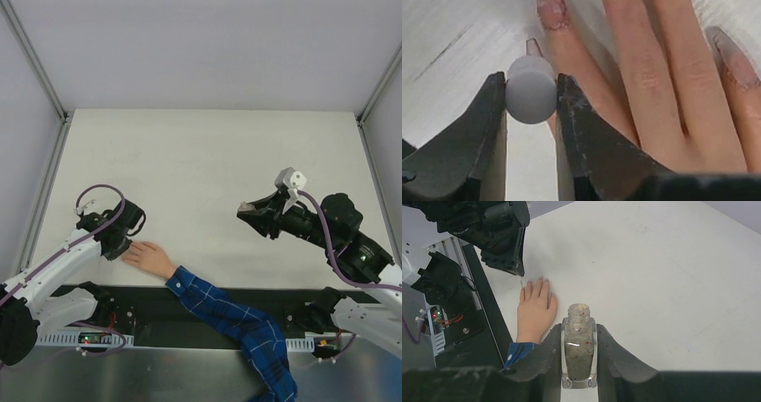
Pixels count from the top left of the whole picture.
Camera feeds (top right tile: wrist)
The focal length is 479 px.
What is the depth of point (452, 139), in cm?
9.4
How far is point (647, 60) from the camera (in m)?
0.175
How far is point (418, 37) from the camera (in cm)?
20.0
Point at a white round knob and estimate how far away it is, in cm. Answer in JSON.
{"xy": [532, 92], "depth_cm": 13.4}
